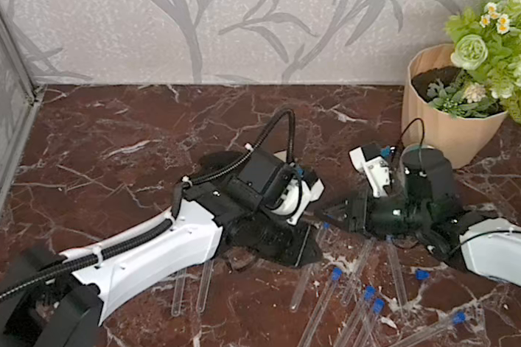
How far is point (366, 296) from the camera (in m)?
0.911
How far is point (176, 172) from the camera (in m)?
1.089
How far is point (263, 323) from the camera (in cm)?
89.4
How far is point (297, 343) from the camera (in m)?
0.862
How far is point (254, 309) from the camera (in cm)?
91.0
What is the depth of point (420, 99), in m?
0.964
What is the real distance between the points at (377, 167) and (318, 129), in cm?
31.8
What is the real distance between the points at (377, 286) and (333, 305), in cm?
8.7
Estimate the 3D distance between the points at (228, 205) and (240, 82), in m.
0.652
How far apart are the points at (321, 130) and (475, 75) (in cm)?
34.9
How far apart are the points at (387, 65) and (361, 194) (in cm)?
53.2
